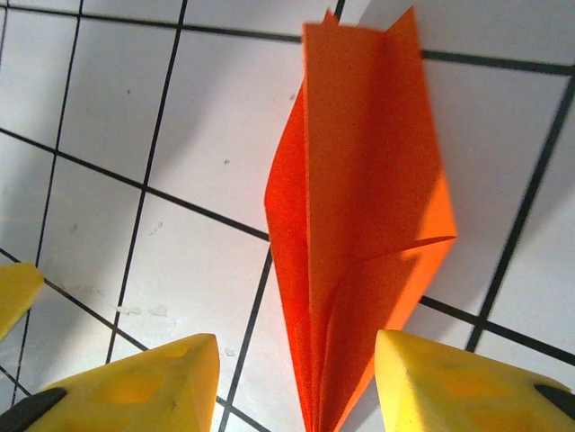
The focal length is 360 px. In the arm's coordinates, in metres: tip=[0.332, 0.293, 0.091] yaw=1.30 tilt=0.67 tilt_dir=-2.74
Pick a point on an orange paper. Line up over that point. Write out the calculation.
Orange paper: pixel (362, 224)
Where the gripper would land: (363, 304)
Offset right in the picture ≈ 0.000 m
Offset up in the picture ≈ 0.034 m
Picture right, in the arm's axes = (cos(yaw), sin(yaw)) = (cos(1.30), sin(1.30)) = (0.267, 0.964)
Picture up, in the arm's axes = (-sin(yaw), cos(yaw)) = (-0.964, 0.267)
Move = offset right · picture right + offset up · picture up = 0.000 · (0.267, 0.964) + 0.034 · (-0.964, 0.267) = (-0.033, 0.009) m
New position = tip + move = (0.332, 0.293) + (-0.033, 0.009) = (0.299, 0.302) m
Length of the move = √((-0.033)² + 0.009²) = 0.034 m
Lined up before the move (within 0.02 m)? 0.034 ≥ 0.02, so no
